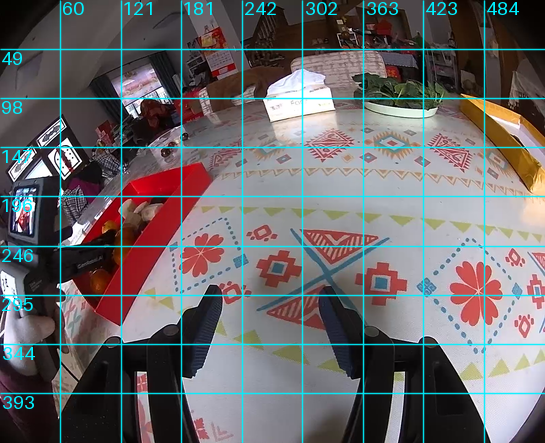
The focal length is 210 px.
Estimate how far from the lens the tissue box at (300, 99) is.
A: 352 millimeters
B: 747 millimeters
A

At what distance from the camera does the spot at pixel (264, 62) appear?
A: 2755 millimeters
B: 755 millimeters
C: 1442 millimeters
A

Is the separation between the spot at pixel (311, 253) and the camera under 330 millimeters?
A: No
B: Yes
B

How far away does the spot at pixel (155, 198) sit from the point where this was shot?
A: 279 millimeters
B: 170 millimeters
A

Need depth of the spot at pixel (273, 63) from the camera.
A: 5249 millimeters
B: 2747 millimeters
B

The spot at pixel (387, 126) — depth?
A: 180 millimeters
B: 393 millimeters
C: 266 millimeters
C

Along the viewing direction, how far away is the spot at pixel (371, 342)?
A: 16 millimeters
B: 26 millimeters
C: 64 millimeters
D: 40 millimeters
C

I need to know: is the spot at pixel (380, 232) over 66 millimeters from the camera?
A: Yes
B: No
A

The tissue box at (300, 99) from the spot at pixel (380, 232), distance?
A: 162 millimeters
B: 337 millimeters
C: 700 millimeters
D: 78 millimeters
B

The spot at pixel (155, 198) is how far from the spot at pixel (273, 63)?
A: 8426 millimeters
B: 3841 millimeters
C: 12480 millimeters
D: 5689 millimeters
B

